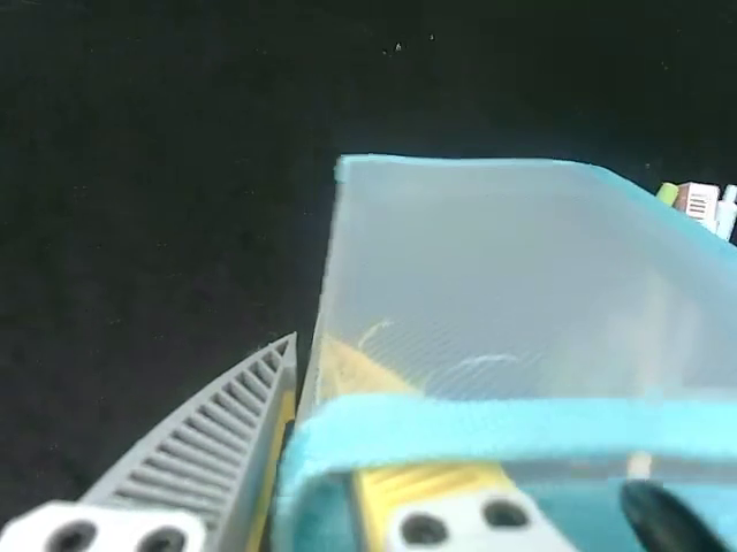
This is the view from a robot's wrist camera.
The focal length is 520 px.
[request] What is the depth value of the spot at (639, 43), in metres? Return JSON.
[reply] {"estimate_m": 0.29}
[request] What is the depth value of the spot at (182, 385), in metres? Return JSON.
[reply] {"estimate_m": 0.28}
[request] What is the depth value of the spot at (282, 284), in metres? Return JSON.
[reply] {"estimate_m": 0.28}
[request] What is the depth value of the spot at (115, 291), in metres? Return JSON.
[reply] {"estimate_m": 0.28}
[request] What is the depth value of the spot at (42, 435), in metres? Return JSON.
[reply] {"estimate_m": 0.28}
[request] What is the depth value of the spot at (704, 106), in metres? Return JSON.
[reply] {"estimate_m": 0.29}
